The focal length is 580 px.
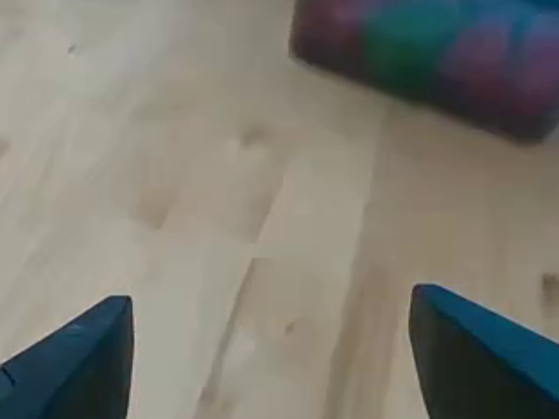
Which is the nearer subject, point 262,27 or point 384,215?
point 384,215

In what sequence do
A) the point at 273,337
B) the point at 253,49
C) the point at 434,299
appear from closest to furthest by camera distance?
the point at 434,299, the point at 273,337, the point at 253,49

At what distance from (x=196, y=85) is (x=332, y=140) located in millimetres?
89

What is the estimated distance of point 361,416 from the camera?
0.766 ft

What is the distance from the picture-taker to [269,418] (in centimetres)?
22.3

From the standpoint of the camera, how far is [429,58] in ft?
1.197

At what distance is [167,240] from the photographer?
27.0 cm

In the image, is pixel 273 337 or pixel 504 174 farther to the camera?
pixel 504 174

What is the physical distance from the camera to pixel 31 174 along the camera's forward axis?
0.278m

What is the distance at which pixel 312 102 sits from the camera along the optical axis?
0.368 meters

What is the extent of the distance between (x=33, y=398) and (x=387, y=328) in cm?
21.8

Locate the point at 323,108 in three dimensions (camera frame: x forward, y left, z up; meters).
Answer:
(0.366, -0.026, 0.062)

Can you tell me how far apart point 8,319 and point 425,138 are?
26.0 cm

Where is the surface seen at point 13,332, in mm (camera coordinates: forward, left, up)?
(221, 107, -50)

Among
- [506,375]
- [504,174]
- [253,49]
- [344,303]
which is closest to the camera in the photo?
[506,375]

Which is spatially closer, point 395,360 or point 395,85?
point 395,360

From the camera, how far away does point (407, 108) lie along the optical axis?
15.11 inches

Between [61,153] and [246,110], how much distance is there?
0.113 meters

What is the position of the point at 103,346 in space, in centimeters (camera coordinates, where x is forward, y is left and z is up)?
(8.2, 2.6, -2.0)

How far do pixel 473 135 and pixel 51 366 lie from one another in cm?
34.9

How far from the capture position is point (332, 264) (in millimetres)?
283

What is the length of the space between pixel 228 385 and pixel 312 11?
24.3 centimetres

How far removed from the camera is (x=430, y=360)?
0.095 m
